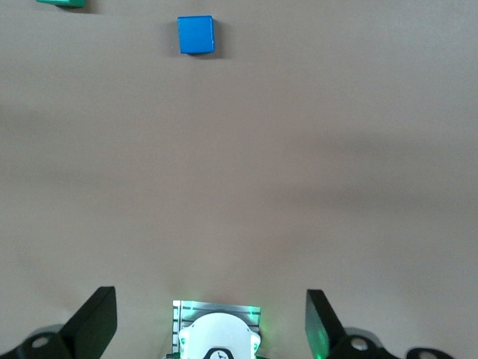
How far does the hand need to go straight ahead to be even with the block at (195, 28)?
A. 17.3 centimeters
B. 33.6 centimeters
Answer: B.
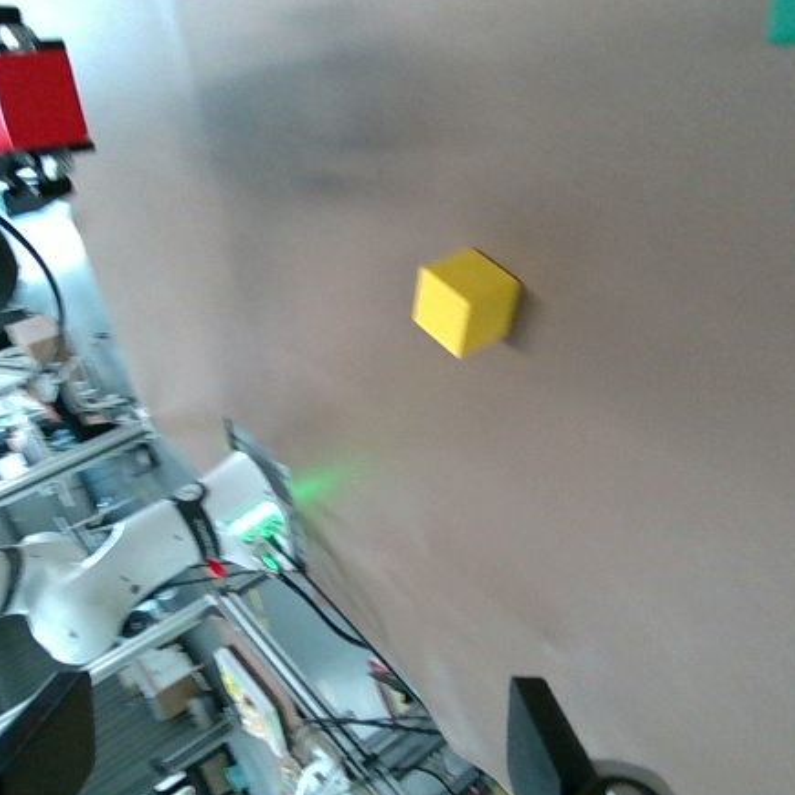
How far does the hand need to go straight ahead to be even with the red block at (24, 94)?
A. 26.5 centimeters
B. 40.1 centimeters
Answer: A.
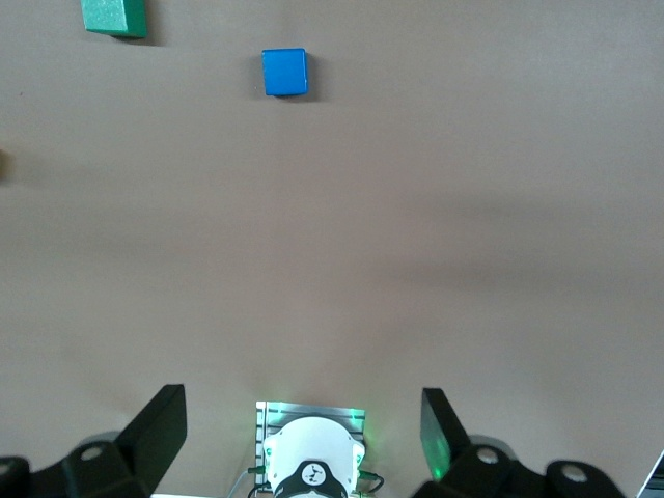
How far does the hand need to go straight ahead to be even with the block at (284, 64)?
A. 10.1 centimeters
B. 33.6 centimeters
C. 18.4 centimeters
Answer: B.
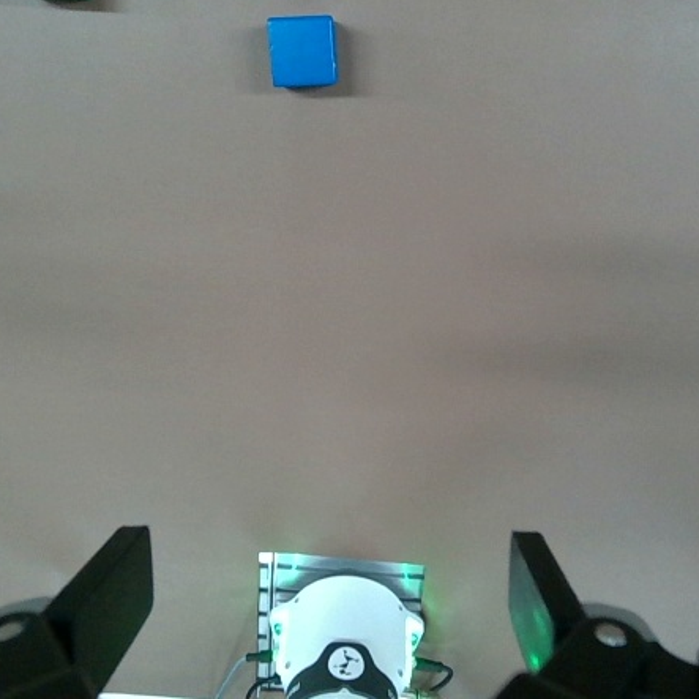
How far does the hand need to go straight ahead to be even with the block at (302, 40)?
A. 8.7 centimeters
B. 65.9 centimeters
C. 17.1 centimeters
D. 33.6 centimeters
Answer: D.
